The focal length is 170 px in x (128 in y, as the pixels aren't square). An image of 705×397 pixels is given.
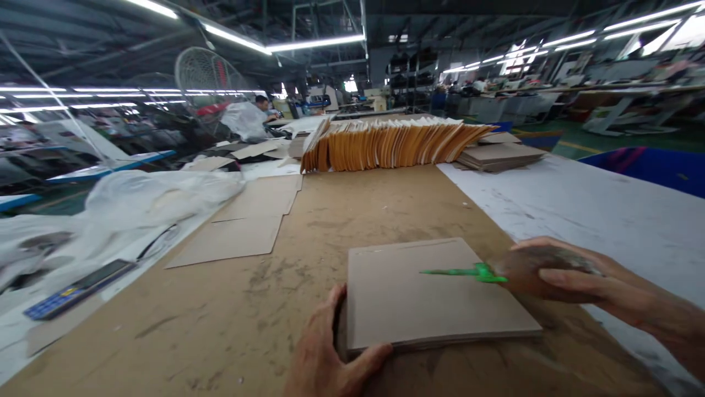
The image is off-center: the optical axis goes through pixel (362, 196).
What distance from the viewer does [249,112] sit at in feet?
3.657

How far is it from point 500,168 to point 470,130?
0.196 meters

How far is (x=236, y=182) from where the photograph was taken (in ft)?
2.219

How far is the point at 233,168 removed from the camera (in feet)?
2.790

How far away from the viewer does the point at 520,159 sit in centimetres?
56.8

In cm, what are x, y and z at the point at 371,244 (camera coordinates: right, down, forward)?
(1.9, 13.5, 36.6)

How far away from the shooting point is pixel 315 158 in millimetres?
682

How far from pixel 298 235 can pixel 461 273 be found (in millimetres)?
340

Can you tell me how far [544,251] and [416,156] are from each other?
1.872ft

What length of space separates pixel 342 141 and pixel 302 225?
0.407 meters

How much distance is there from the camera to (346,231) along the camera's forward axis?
0.408 meters

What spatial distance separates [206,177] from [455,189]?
0.824m

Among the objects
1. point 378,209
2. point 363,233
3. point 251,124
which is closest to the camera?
point 363,233

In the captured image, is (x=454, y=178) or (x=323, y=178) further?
(x=323, y=178)

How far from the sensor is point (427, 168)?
26.66 inches

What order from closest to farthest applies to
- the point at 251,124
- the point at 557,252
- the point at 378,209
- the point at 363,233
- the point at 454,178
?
the point at 557,252, the point at 363,233, the point at 378,209, the point at 454,178, the point at 251,124

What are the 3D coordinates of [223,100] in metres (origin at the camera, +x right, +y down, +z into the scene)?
(-1.081, -0.989, 1.332)

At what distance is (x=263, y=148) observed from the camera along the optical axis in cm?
103.8

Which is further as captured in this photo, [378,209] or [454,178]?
[454,178]

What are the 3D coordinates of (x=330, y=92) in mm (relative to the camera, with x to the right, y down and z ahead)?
(-661, -2803, 3498)

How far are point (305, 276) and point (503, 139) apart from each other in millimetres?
988

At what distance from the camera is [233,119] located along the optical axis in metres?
1.069

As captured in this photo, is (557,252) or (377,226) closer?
(557,252)
